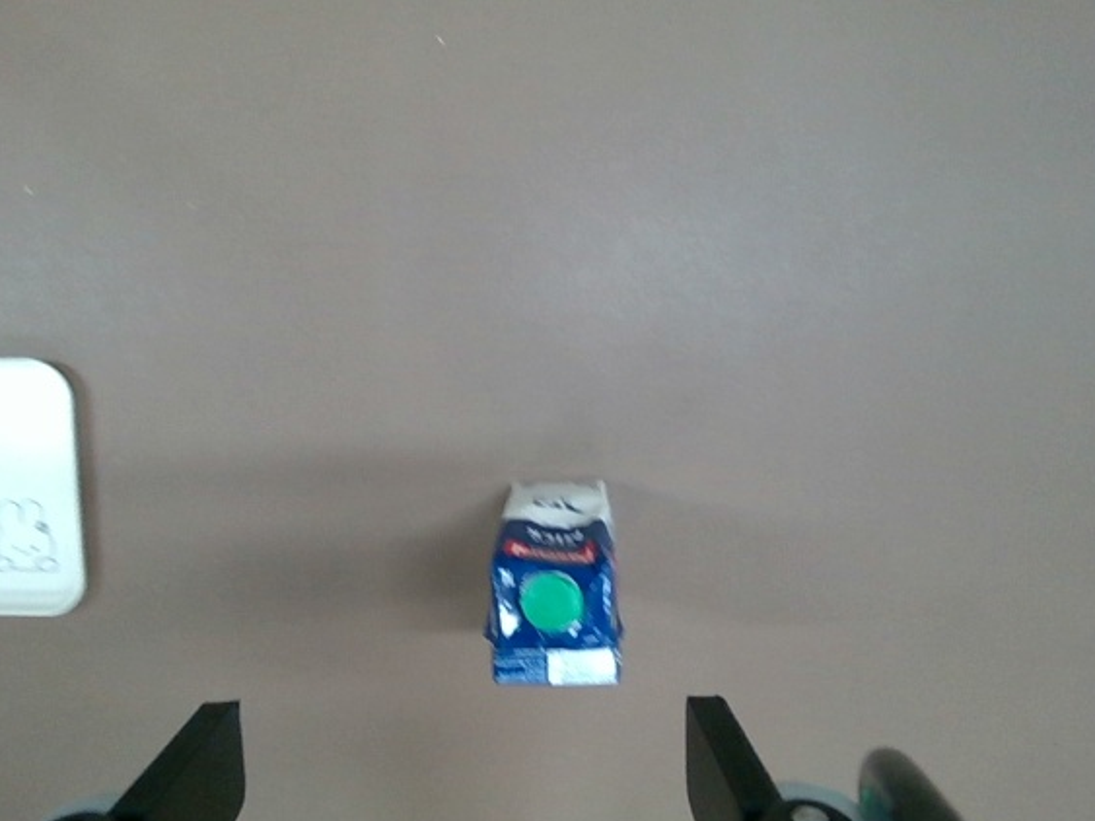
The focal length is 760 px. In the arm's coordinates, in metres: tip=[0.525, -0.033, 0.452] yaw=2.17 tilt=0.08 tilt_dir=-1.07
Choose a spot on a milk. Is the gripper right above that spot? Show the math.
Milk: at (555, 609)
Going straight down, the gripper lands at: (542, 449)
Gap right in the image ≈ 0.014 m
Gap up in the image ≈ -0.066 m
Image right, in the arm's axes = (cos(yaw), sin(yaw)) = (cos(2.17), sin(2.17)) = (-0.564, 0.826)
Image up, in the arm's axes = (-sin(yaw), cos(yaw)) = (-0.826, -0.564)
Move = gap right × image right + gap up × image up = 0.014 × (-0.564, 0.826) + (-0.066) × (-0.826, -0.564) = (0.047, 0.049) m
Target = tip + move = (0.525, -0.033) + (0.047, 0.049) = (0.572, 0.016) m
Distance to move = √(0.047² + 0.049²) = 0.068 m
Lined up (within 0.02 m)? 0.068 ≥ 0.02, so no
